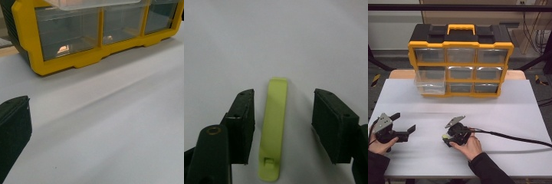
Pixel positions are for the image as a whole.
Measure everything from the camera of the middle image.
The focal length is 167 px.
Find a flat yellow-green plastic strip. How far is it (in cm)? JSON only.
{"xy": [273, 126], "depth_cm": 10.3}
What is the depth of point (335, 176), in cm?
9.9
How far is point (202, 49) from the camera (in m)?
0.14
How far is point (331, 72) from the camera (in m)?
0.12
